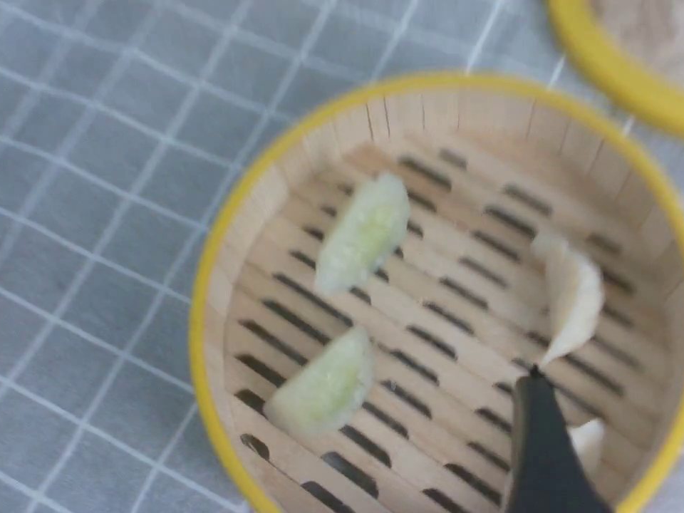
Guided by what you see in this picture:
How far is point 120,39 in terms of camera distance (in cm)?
43.0

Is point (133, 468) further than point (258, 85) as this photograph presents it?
No

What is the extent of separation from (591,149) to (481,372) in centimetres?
12.1

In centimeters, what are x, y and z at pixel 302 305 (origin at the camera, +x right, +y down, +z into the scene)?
(-2.0, 2.4, 32.4)

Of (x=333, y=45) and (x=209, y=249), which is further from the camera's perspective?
(x=333, y=45)

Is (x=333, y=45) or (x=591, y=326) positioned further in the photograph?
(x=333, y=45)

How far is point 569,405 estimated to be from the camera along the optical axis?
0.951 ft

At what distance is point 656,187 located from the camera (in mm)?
286

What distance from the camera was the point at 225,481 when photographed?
327 mm

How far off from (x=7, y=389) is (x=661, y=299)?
0.34 metres

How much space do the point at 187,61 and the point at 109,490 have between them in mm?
254

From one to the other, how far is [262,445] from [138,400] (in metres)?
0.09

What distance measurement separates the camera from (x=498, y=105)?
0.32 metres

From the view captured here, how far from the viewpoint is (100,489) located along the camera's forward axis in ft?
1.10

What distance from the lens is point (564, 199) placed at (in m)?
0.32

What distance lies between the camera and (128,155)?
40.0 centimetres

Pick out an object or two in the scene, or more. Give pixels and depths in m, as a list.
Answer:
- cream dumpling (589, 442): 0.278 m
- steamer floor (422, 300): 0.319 m

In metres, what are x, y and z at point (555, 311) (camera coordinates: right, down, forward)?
(0.100, 0.026, 0.296)
